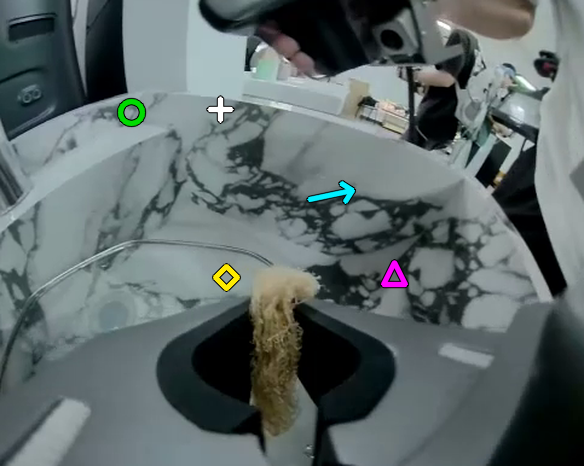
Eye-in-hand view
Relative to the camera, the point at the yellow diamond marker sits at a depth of 20.5 centimeters.
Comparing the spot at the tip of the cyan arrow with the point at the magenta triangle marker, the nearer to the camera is the spot at the tip of the cyan arrow.
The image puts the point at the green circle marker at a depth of 15.9 centimeters.
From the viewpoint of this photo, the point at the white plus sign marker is 15.4 centimeters away.
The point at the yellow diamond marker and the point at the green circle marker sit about 25.9 centimeters from each other.
